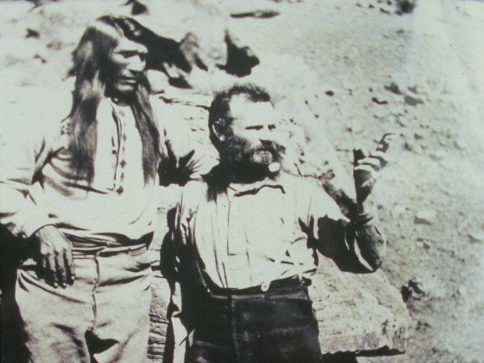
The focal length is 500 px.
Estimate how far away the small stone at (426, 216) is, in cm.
255.7
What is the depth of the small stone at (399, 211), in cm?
255.9
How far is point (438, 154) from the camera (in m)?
2.697
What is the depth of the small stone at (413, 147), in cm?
269.9
